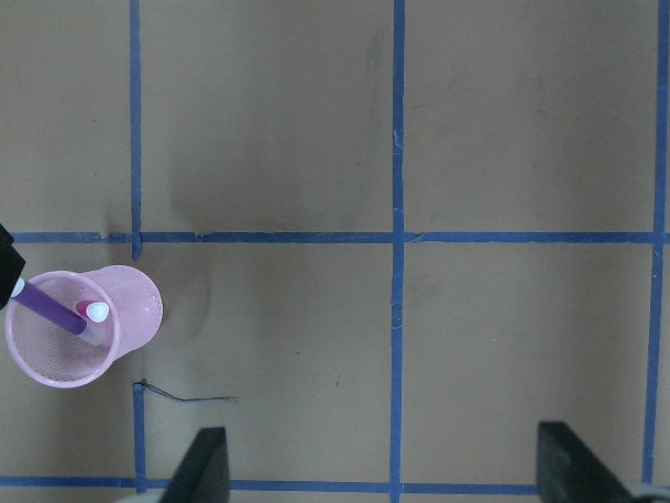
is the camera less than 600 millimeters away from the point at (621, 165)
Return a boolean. true
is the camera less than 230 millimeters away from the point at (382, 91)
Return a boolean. false
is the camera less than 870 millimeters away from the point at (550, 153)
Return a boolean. true
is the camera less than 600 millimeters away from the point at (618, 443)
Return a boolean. true
